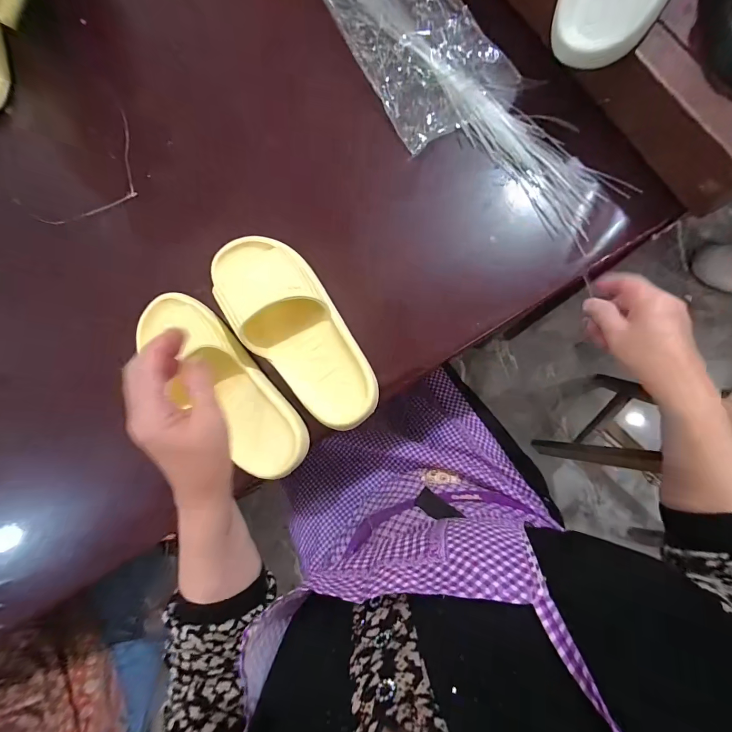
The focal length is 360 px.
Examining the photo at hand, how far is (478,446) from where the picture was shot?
533 millimetres

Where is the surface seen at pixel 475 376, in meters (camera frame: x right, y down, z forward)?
(0.361, 0.037, 1.187)

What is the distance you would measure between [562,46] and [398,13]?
210 mm

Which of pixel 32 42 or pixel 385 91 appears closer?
pixel 385 91

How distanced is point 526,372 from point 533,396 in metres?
0.08

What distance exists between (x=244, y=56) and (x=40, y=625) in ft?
3.66

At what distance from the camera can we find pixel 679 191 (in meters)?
0.36

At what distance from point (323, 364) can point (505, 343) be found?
34.67 inches

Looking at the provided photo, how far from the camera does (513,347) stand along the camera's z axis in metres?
1.12

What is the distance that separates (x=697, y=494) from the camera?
30.6 centimetres

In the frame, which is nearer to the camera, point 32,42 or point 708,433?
point 708,433

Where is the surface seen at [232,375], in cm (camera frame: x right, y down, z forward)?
(-14.9, 1.1, 39.6)

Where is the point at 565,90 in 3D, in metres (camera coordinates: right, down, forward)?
(0.226, -0.312, 0.406)

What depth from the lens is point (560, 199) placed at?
1.297ft

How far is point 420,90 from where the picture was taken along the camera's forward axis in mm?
415

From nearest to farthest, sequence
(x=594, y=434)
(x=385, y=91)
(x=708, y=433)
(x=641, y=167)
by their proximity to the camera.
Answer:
1. (x=708, y=433)
2. (x=641, y=167)
3. (x=385, y=91)
4. (x=594, y=434)

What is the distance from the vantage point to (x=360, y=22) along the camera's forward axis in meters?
0.44

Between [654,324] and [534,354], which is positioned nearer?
[654,324]

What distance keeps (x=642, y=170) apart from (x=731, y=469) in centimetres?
30.4

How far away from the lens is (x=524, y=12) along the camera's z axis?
1.299 ft

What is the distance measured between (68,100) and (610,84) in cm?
76.1

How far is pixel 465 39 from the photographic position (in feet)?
1.33

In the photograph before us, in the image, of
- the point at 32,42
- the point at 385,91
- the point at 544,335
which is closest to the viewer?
the point at 385,91
